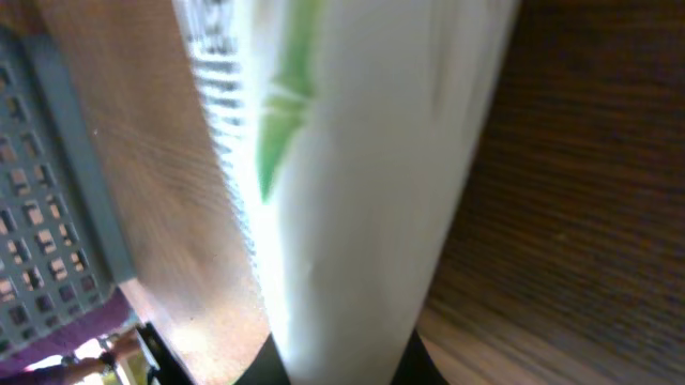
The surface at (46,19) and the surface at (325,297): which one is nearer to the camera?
surface at (325,297)
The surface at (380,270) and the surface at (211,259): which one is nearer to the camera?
surface at (380,270)
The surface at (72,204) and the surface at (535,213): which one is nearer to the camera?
surface at (535,213)
